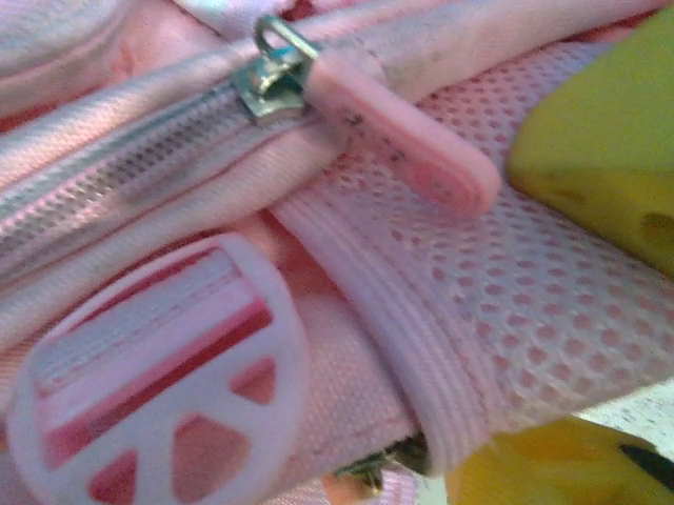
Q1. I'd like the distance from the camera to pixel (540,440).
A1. Maybe 7.0 centimetres.

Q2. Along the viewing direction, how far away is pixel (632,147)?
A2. Estimated at 4.8 centimetres.

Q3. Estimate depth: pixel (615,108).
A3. I'd say 5.3 centimetres.

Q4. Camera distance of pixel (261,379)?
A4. I'd say 6.1 centimetres.

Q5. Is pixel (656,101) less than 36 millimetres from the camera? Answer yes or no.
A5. No

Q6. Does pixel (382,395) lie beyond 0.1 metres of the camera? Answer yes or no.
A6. No

